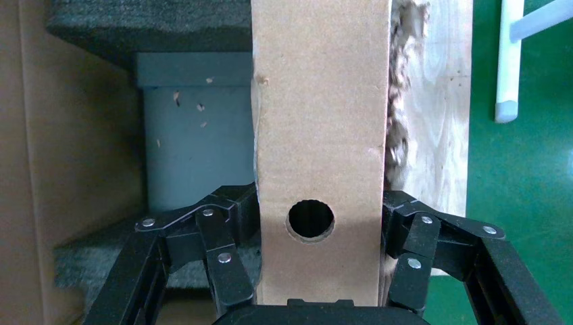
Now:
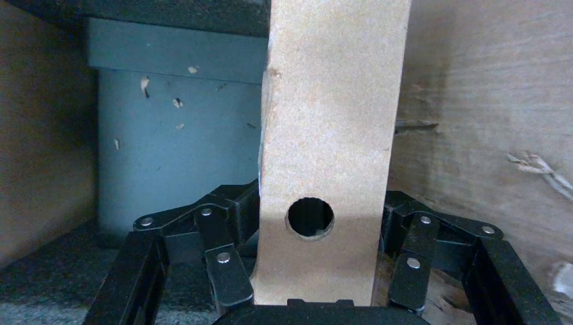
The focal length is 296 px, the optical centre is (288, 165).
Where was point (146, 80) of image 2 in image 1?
[177, 93]
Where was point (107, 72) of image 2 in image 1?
[149, 90]
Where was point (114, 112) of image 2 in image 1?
[155, 119]
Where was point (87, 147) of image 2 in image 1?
[136, 151]
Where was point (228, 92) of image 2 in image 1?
[237, 95]
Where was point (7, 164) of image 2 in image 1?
[86, 159]
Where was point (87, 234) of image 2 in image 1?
[139, 216]
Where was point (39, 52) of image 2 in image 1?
[103, 81]
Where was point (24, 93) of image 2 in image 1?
[95, 110]
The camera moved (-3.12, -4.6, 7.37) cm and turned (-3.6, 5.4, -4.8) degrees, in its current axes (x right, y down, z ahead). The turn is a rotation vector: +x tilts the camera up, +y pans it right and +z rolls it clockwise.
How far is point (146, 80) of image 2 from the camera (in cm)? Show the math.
Match in image 1: (177, 93)
Lens distortion: small
Corrected for the turn = (177, 93) rotated by (3.6, -5.4, 4.8) degrees = (149, 59)
Parallax in y = 59 - 80 = -21 px
Pixels from centre = 59 - 165 = -106 px
Depth = (focal length * move down - pixels from centre * move ahead) / parallax = (296 * (-4.6) - (-106) * 7.37) / (-21) = (-1361.6 - (-781.22)) / (-21) = -580.38 / (-21) = 27.6 cm
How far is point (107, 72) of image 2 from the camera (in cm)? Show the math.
Match in image 1: (149, 90)
Lens distortion: small
Corrected for the turn = (149, 90) rotated by (3.6, -5.4, 4.8) degrees = (118, 52)
Parallax in y = 52 - 72 = -20 px
Pixels from centre = 52 - 165 = -113 px
Depth = (focal length * move down - pixels from centre * move ahead) / parallax = (296 * (-4.6) - (-113) * 7.37) / (-20) = (-1361.6 - (-832.81)) / (-20) = -528.79 / (-20) = 26.4 cm
